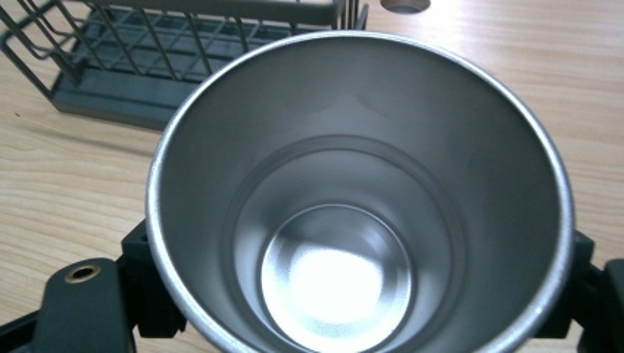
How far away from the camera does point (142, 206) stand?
0.665 feet

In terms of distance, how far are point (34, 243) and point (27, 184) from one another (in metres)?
0.05

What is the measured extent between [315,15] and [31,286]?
21.0cm

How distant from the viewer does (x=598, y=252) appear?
0.551ft

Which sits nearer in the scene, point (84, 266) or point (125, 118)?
point (84, 266)

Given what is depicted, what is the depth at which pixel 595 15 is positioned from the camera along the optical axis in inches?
11.42

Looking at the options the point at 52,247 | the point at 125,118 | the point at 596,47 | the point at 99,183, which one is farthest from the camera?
the point at 596,47

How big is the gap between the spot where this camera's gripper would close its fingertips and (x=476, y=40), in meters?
0.25

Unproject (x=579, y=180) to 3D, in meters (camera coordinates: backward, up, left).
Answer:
(-0.194, -0.002, -0.164)

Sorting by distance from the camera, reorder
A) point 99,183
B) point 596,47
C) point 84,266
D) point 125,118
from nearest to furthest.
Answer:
point 84,266 < point 99,183 < point 125,118 < point 596,47

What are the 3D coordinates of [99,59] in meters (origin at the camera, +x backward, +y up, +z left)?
(-0.209, 0.078, 0.139)

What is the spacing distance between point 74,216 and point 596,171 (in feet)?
1.08

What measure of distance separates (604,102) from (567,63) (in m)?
0.04

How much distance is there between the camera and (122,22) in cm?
25.2

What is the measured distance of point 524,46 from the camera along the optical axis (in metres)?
0.27

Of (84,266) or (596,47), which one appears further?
(596,47)

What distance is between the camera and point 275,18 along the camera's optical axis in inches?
5.42

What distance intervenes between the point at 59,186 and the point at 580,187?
336 millimetres

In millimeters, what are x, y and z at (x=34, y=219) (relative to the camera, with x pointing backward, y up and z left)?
(-203, -27, 177)

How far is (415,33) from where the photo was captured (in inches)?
11.51

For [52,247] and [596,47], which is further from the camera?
[596,47]

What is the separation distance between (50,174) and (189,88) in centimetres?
11.4

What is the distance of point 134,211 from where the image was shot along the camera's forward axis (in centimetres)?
20.1

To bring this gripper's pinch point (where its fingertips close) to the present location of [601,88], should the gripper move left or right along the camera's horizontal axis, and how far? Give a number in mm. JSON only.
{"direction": "right", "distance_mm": 208}

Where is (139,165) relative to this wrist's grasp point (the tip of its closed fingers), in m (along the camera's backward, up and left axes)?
(-0.110, 0.017, 0.129)

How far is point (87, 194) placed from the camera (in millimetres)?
211

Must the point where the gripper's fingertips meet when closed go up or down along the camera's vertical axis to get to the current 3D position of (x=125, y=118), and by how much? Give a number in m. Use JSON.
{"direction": "up", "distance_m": 0.053}
